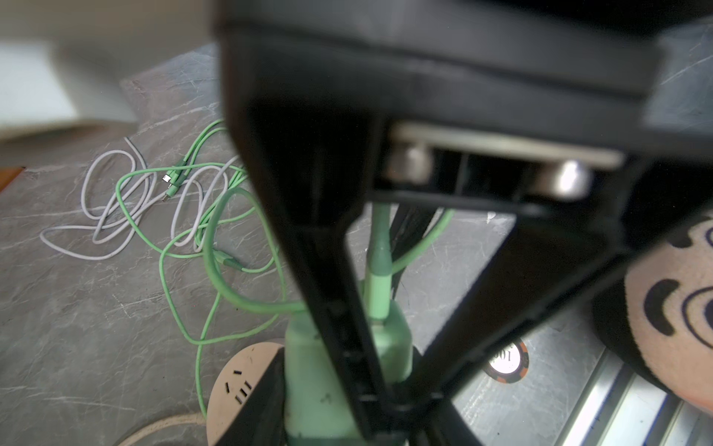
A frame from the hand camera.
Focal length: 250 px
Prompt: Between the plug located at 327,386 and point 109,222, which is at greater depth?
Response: Point 109,222

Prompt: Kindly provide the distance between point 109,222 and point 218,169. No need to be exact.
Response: ~160 mm

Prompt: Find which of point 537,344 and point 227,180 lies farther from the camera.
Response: Point 227,180

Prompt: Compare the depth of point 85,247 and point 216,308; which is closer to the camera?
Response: Point 216,308

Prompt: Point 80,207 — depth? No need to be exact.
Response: ~345 mm

